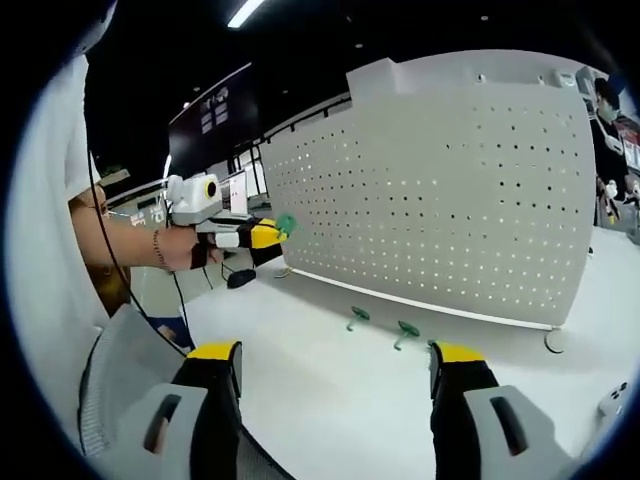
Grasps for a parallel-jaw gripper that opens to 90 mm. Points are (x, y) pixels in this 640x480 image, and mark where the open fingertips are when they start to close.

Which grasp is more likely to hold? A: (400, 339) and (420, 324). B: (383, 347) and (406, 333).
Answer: A

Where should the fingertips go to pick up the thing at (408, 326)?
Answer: [[400, 339], [413, 322]]

